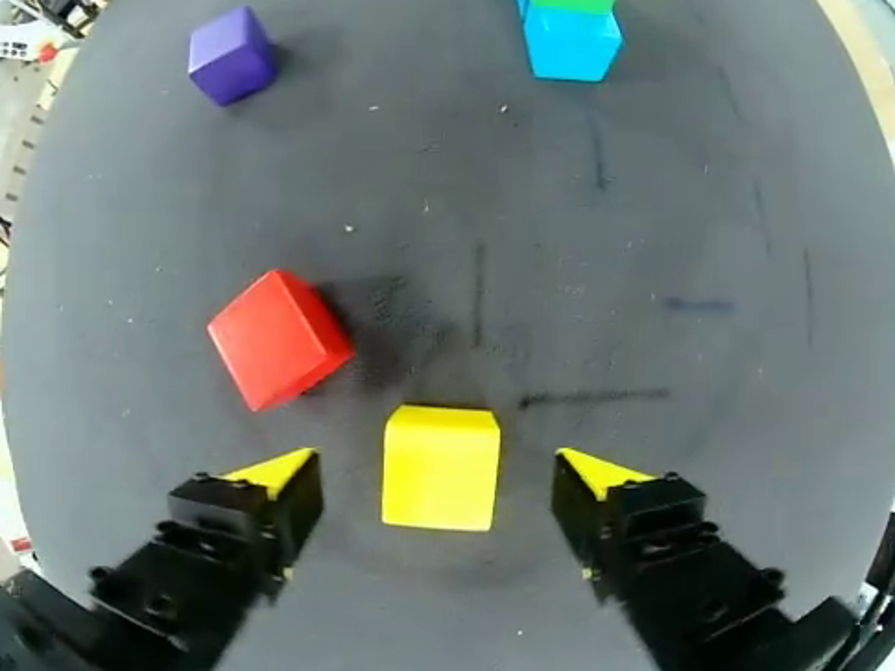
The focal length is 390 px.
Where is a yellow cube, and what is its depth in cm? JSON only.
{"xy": [441, 450], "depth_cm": 9.6}
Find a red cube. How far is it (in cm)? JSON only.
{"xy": [281, 340], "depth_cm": 9.8}
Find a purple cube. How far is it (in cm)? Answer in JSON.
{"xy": [231, 54], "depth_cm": 11.0}
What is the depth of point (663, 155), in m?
0.130
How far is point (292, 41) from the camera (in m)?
0.139
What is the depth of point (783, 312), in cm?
12.4
